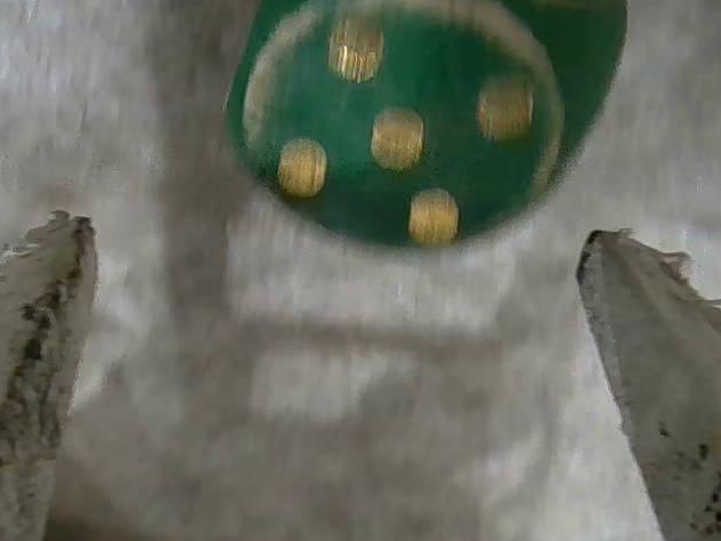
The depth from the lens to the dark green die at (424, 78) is 10.0 cm.
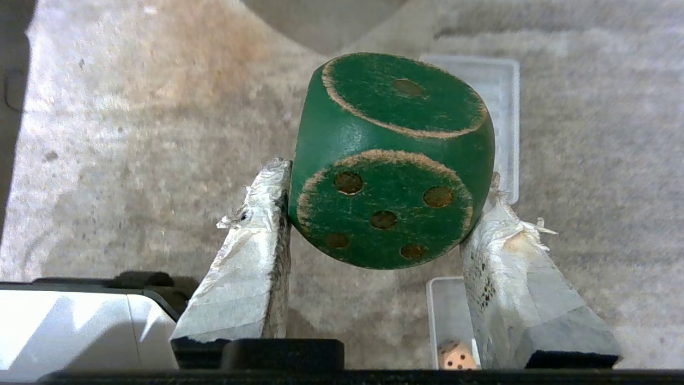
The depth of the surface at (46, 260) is 62.8 cm.
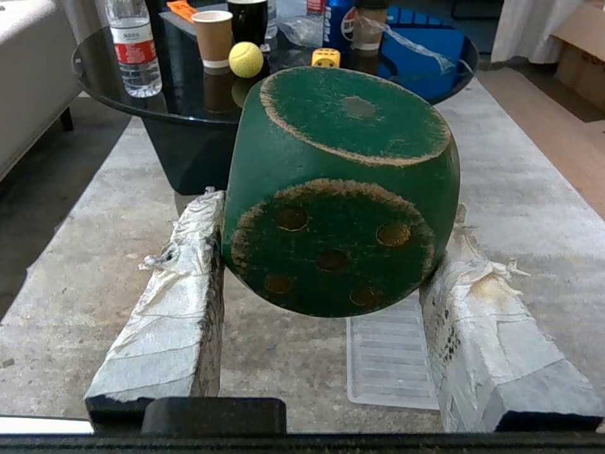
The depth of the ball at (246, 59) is 75.0 cm.
